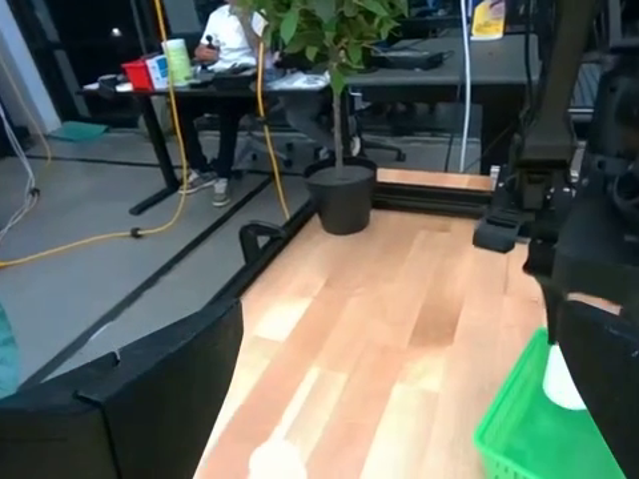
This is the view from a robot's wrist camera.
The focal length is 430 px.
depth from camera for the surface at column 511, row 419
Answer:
37 cm
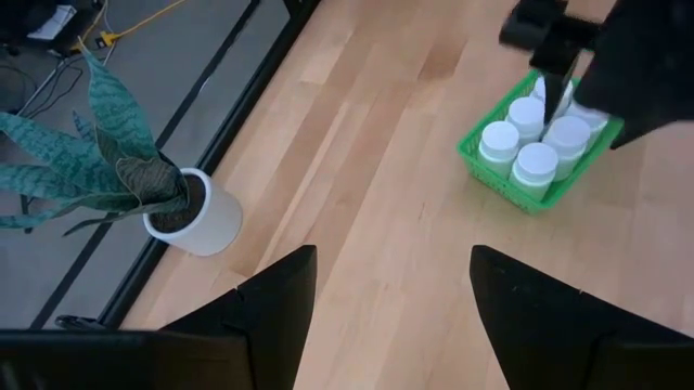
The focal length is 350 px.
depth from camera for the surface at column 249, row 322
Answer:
6 cm
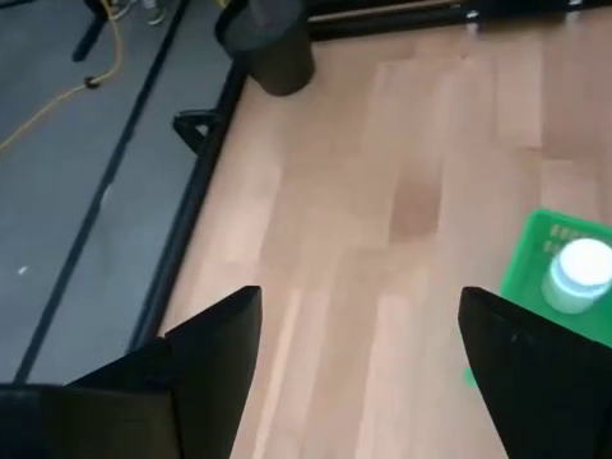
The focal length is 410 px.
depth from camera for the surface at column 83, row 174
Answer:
208 cm
